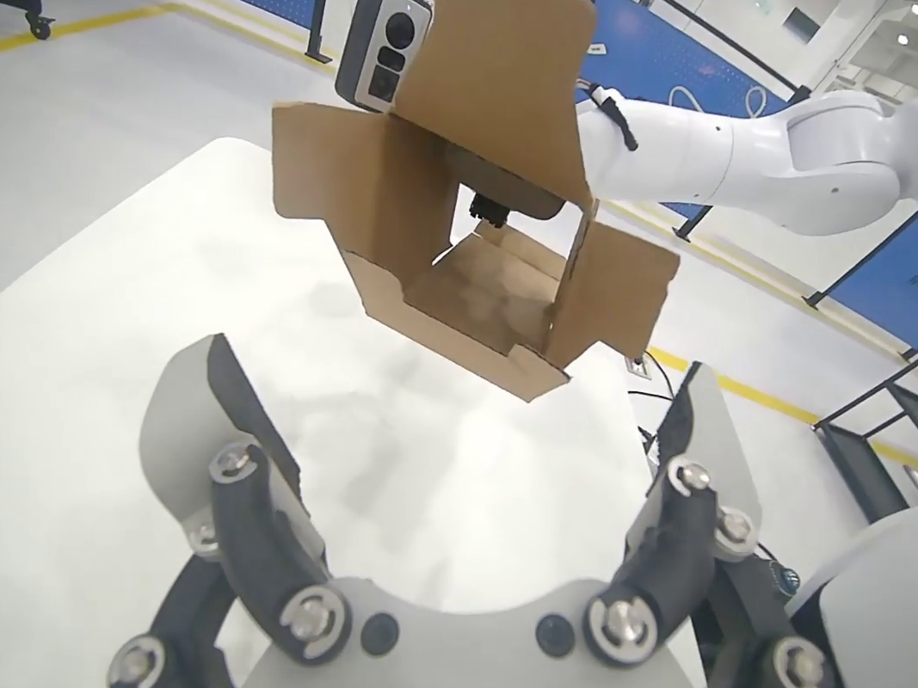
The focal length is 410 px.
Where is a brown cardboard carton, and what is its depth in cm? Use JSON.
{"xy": [483, 115], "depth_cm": 11.0}
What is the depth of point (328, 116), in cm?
12.8
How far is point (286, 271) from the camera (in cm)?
41.2
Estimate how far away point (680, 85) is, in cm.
257.2
